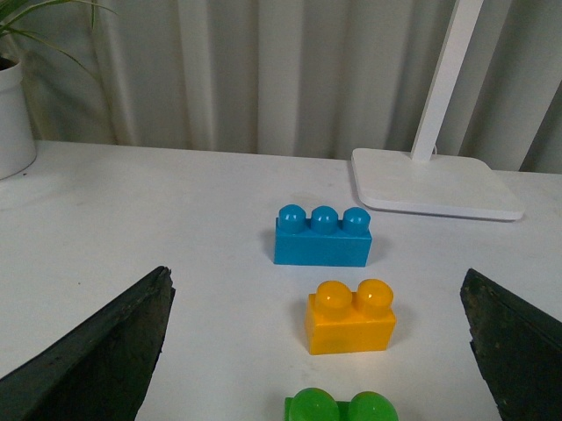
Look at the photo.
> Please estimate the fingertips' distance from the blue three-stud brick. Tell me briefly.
Around 254 mm to the blue three-stud brick.
